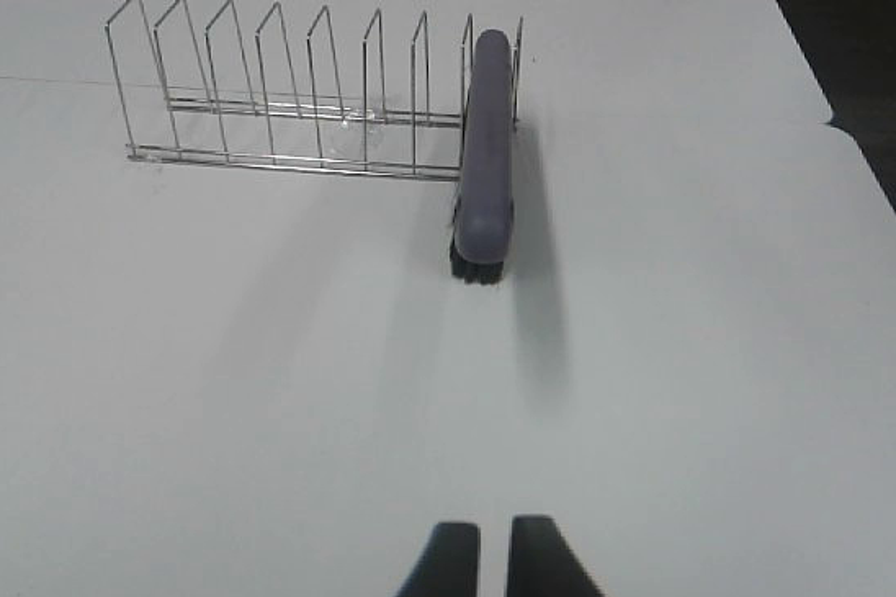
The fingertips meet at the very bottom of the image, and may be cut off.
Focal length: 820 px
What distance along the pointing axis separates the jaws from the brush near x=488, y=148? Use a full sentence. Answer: The approach-axis offset between the TCP and the brush near x=488, y=148 is 0.379 m.
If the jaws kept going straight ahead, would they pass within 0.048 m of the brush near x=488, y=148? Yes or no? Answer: yes
